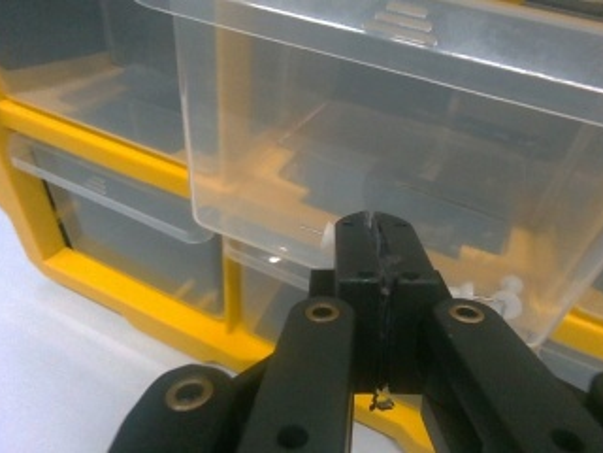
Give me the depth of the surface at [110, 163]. About 180 millimetres
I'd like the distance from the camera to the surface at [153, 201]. About 178 millimetres
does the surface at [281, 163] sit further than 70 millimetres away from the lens Yes
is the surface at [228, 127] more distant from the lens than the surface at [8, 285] No
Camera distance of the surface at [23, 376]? About 220 millimetres
